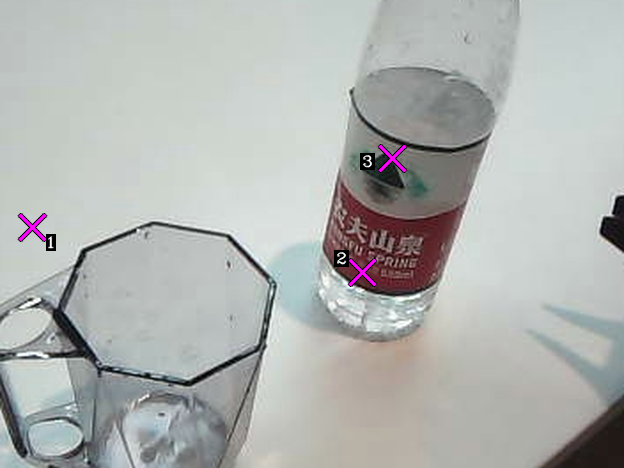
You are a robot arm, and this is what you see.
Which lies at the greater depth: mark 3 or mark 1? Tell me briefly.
Given mark 3 and mark 1, the farther one from the lens is mark 1.
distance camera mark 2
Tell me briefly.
The range from the camera to mark 2 is 15.7 inches.
